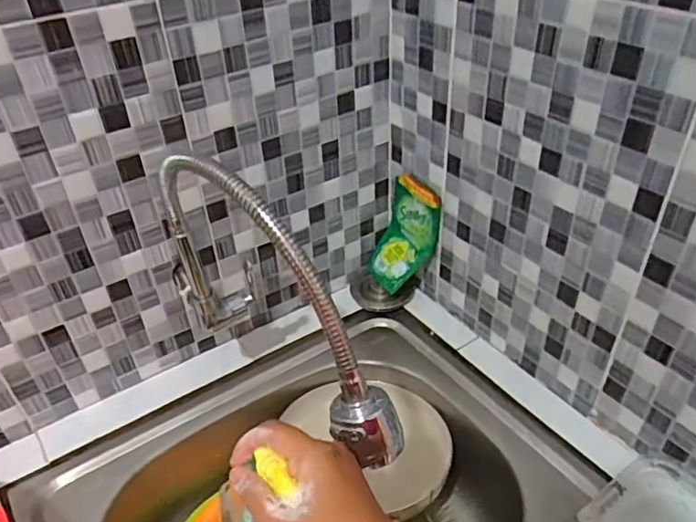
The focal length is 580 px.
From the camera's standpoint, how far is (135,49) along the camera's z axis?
0.525m

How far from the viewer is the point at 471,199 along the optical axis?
648 mm

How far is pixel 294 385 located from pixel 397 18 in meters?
0.431

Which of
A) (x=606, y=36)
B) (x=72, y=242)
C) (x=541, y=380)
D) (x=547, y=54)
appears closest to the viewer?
(x=606, y=36)

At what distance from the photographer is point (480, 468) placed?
24.64 inches

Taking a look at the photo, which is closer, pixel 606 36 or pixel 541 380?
pixel 606 36

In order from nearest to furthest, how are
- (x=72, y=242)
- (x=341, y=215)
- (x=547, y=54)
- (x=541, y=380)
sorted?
1. (x=547, y=54)
2. (x=72, y=242)
3. (x=541, y=380)
4. (x=341, y=215)

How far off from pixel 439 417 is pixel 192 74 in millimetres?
450

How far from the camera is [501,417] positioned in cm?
62.6

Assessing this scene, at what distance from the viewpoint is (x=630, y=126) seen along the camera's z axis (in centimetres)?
46.6

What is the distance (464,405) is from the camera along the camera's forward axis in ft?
2.138

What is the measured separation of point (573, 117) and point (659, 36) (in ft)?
0.303

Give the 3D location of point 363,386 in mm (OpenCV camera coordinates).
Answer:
(11, 90, 406)

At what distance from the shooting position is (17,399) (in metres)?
0.604

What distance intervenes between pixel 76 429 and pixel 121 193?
270mm

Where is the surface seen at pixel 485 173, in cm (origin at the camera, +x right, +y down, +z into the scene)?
(14.3, -8.8, 61.8)

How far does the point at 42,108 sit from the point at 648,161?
0.492m

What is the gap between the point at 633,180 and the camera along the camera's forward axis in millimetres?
477

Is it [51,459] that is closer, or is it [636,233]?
[636,233]

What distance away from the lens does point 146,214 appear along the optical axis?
596 millimetres

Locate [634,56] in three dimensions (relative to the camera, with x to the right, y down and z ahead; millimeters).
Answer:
(210, -148, 446)

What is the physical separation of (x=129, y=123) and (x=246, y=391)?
1.054 ft
